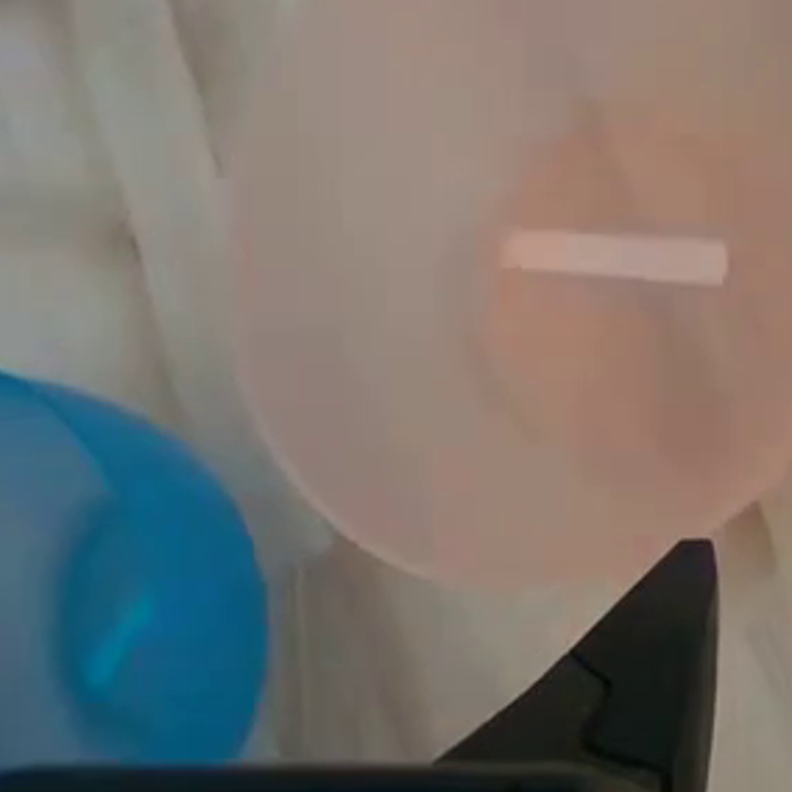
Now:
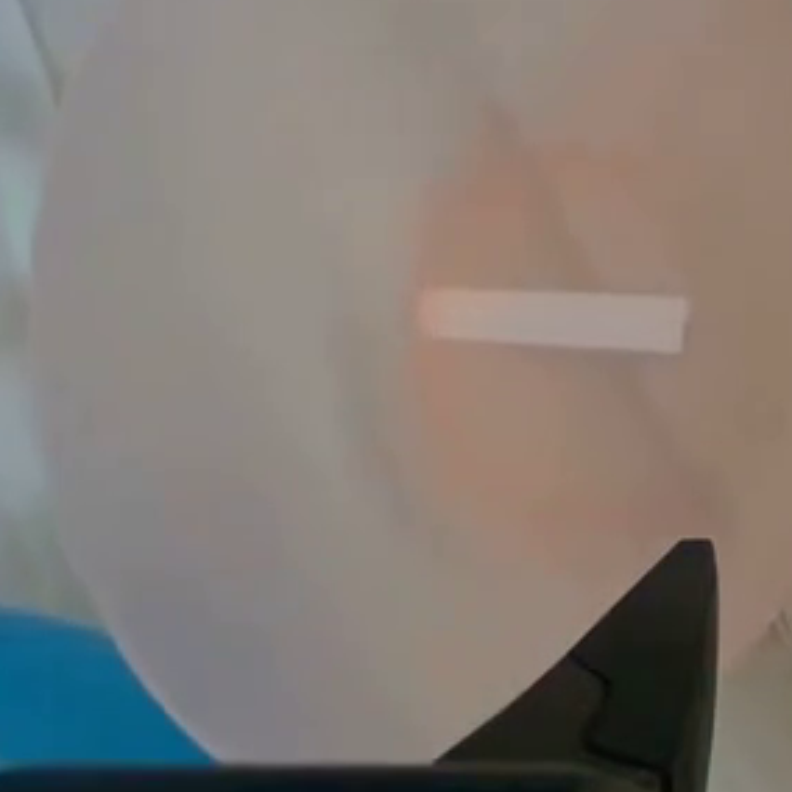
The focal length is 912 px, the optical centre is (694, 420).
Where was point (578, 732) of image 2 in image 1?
on the gripper
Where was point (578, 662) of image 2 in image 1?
on the gripper
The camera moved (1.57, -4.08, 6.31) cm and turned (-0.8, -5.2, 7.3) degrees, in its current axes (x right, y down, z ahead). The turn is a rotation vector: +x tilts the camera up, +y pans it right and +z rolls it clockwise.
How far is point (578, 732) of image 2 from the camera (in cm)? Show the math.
In image 1: it moves with the camera, so can't triangulate
Depth by eye: about 6.2 cm
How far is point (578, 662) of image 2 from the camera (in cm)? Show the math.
In image 1: it moves with the camera, so can't triangulate
Depth by eye: about 7.4 cm
